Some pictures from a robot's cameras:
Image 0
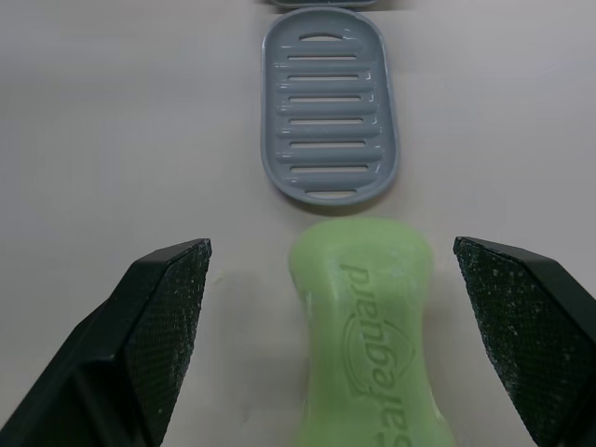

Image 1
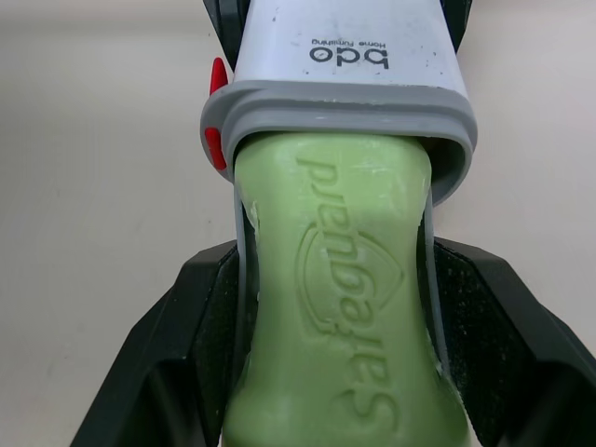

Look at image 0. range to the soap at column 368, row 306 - 3.9 inches.
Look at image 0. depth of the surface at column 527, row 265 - 2.8 inches.
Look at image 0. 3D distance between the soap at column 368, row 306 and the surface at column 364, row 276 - 0.3 inches.
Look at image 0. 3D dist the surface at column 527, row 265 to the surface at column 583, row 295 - 0.4 inches.
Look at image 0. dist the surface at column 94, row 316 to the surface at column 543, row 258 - 3.5 inches.
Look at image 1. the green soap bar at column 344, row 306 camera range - 2.7 inches.
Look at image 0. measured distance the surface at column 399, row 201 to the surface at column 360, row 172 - 0.8 inches.
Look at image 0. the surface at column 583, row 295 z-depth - 2.6 inches.
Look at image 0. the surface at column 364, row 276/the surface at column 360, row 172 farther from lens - The surface at column 360, row 172.
